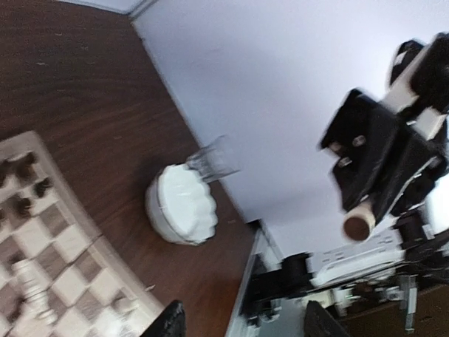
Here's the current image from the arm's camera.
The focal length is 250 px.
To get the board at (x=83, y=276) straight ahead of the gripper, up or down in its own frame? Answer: To aim directly at the board at (x=83, y=276), the end effector must shift, in its own frame, down.
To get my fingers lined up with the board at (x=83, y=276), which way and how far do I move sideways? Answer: With respect to the gripper tips, the lateral displacement of the board is 162 millimetres to the left.
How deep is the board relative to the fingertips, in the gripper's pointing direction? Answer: The forward offset of the board from the gripper's fingertips along the approach axis is 81 millimetres.
